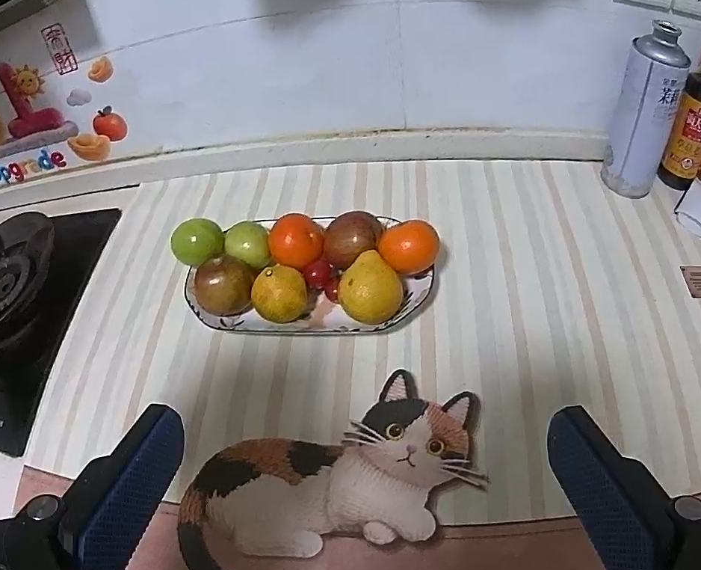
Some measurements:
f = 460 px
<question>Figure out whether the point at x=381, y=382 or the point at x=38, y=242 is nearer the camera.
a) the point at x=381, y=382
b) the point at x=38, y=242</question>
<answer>a) the point at x=381, y=382</answer>
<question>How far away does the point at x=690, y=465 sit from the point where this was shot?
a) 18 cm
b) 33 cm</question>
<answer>b) 33 cm</answer>
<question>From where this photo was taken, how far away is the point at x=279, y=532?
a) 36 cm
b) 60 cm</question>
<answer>a) 36 cm</answer>
